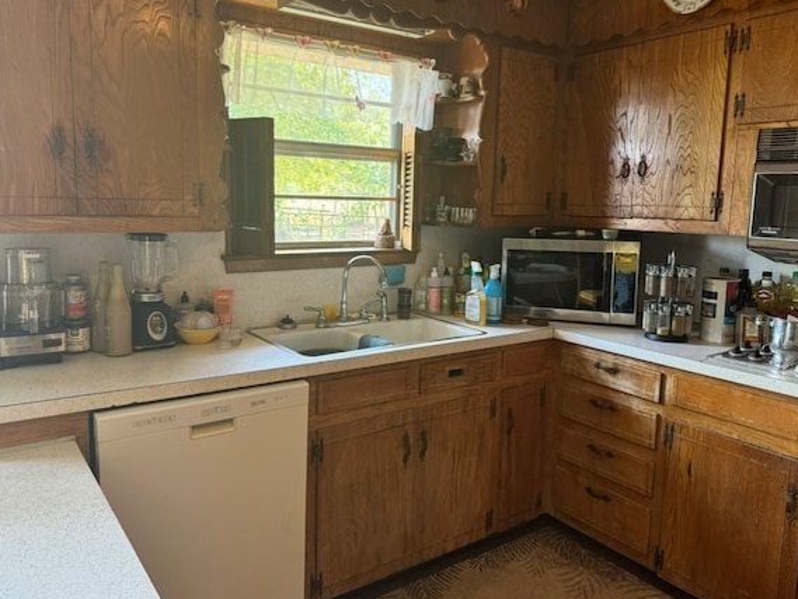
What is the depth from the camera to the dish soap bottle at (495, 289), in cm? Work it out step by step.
Edges: (494, 263), (494, 324)
Real span parallel to the image plane ≈ 27.2 cm
Span in the image = 324 - 263 = 61 px
Focal length ≈ 610 px
Depth = focal length · real span / span in the image = 610 · 27.2 / 61 = 272.0 cm
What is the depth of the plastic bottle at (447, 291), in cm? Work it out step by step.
Edges: (448, 267), (448, 315)
Real span parallel to the image plane ≈ 22.8 cm
Span in the image = 315 - 267 = 48 px
Depth = focal length · real span / span in the image = 610 · 22.8 / 48 = 289.8 cm
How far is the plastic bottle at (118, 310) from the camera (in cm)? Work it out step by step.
Edges: (116, 264), (119, 357)
Real span parallel to the image plane ≈ 30.5 cm
Span in the image = √((119 - 116)² + (357 - 264)²) = 93 px
Depth = focal length · real span / span in the image = 610 · 30.5 / 93 = 200.1 cm
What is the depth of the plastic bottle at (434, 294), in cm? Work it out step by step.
Edges: (433, 267), (433, 315)
Real span parallel to the image plane ≈ 22.9 cm
Span in the image = 315 - 267 = 48 px
Depth = focal length · real span / span in the image = 610 · 22.9 / 48 = 291.0 cm
